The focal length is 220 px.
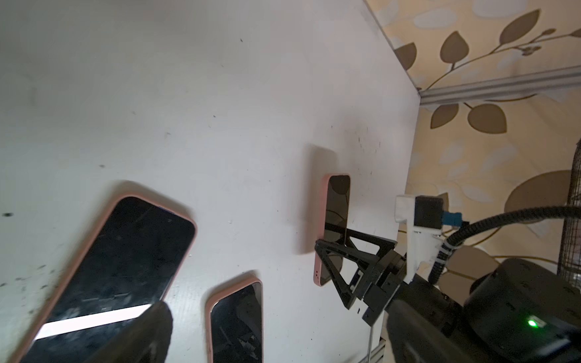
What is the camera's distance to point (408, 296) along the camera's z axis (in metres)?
0.241

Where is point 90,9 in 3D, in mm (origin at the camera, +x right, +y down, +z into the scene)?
(-141, -114, 153)

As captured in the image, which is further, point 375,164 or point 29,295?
point 375,164

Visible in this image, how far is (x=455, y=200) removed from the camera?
651 millimetres

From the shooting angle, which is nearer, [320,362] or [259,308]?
[259,308]

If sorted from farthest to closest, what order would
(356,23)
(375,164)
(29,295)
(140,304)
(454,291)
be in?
(454,291) → (375,164) → (356,23) → (140,304) → (29,295)

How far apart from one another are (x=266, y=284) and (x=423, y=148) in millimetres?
664

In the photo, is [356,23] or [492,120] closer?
[356,23]

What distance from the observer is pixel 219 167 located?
233 mm

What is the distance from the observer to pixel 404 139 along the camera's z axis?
0.626m

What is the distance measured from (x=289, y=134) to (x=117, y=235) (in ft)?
0.708

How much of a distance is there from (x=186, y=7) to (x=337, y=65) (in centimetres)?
24.7

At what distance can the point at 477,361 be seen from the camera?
0.672 feet

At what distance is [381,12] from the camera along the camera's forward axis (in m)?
0.472

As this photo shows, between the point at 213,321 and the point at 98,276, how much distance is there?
12.3 centimetres

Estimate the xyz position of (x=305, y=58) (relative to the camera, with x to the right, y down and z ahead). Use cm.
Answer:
(2.0, -16.0, 31.5)

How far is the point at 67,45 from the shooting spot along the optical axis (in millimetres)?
146

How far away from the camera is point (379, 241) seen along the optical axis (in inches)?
12.60

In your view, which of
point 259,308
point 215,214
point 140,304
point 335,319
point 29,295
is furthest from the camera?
point 335,319

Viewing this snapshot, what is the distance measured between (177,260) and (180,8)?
0.212 meters

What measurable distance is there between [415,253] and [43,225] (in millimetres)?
330

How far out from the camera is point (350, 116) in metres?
0.416

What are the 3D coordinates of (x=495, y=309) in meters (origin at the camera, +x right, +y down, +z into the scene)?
(0.170, 0.100, 0.190)
